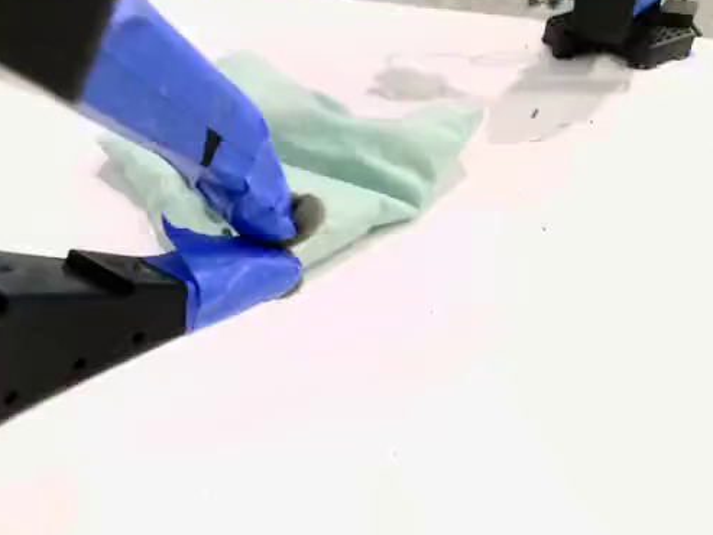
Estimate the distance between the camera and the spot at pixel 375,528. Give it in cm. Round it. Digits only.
16
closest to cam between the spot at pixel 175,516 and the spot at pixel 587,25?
spot at pixel 175,516
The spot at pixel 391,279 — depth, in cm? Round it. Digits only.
26
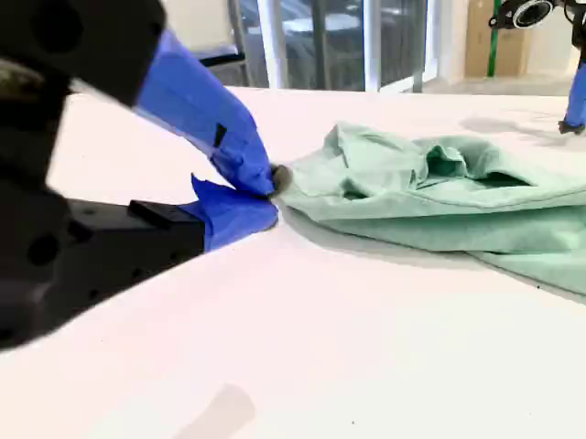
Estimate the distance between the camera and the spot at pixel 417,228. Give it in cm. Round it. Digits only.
21
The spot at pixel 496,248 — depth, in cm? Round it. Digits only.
20
